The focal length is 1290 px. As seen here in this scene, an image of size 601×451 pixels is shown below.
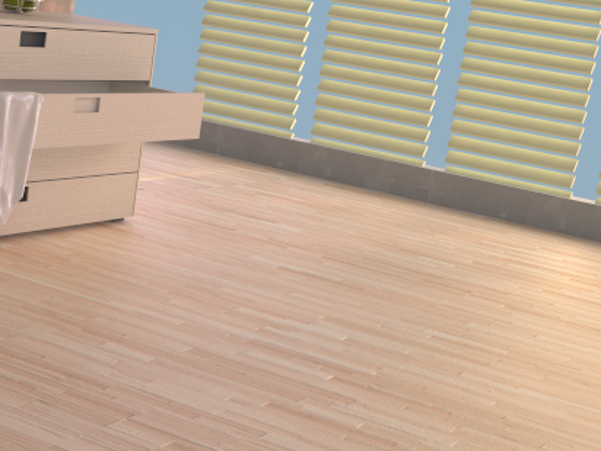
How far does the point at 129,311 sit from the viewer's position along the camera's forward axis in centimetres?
306

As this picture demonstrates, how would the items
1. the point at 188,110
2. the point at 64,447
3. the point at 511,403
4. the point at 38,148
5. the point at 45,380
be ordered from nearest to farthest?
the point at 64,447 → the point at 45,380 → the point at 511,403 → the point at 38,148 → the point at 188,110

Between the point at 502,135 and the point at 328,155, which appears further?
the point at 328,155

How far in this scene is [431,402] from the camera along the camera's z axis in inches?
107

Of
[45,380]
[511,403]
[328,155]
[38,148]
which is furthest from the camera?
[328,155]

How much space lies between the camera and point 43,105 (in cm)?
326

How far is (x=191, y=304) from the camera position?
3210 millimetres

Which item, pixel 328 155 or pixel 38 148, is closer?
pixel 38 148

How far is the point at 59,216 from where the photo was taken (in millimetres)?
3753

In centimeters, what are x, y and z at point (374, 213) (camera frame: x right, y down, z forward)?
(28, -5, 489)

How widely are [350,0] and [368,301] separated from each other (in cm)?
227

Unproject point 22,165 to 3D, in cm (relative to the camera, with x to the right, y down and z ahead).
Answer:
(-70, -15, 323)

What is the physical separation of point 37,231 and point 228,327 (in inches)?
37.4

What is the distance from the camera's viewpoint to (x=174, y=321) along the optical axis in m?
3.03

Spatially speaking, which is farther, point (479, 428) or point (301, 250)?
point (301, 250)

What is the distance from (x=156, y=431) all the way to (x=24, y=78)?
1.48 meters

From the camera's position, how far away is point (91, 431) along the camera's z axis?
2.27 m

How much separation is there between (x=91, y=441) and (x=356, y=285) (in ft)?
5.09

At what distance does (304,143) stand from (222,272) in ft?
6.83

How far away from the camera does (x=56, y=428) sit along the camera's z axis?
2262 millimetres

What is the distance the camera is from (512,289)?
154 inches

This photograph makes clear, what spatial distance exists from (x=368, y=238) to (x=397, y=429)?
1.90 metres

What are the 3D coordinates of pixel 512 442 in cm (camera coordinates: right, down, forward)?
(41, 42, 254)
